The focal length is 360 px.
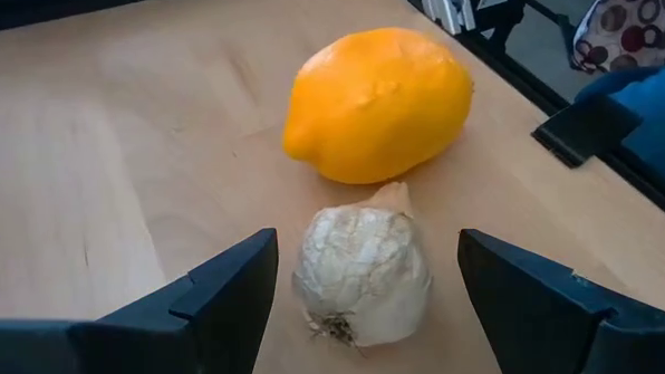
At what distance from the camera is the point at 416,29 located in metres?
0.212

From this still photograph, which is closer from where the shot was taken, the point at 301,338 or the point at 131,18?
the point at 301,338

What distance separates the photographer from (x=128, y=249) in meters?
0.126

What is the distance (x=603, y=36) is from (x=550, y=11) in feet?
1.035

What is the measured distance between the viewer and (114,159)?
0.483 feet

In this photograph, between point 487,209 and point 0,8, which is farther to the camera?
point 0,8

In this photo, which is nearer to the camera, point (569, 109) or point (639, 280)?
point (639, 280)

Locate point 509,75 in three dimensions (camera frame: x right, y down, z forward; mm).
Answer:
(95, -60, 192)

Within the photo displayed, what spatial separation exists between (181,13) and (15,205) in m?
0.133

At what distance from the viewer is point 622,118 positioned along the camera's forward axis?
171mm

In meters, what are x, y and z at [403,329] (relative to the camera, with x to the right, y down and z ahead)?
(0.018, 0.037, 0.092)

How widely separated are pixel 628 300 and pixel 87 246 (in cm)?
15.1

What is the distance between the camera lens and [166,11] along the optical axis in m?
0.207

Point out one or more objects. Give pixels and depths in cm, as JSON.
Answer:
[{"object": "orange lemon", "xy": [377, 102], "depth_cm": 11.5}, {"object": "whitish garlic bulb", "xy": [363, 276], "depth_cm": 8.8}]

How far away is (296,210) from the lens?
138 millimetres

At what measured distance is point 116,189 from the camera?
139 mm

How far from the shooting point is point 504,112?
175 millimetres

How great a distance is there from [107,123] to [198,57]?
0.183 ft
